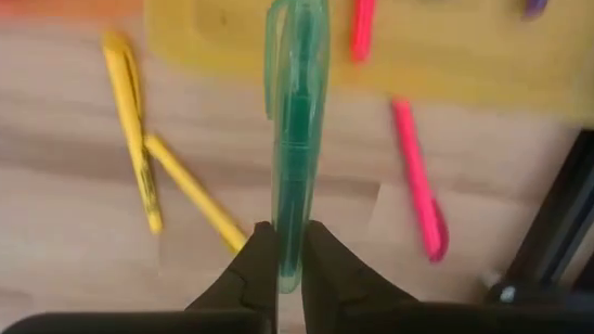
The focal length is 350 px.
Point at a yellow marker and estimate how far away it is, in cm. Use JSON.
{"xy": [121, 68], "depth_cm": 21.3}
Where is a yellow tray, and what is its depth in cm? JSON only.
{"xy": [460, 52], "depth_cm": 20.9}
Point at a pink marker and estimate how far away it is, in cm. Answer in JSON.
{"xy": [430, 218], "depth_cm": 24.5}
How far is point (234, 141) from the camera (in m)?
0.236
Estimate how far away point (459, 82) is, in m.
0.216
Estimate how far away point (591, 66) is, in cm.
21.0
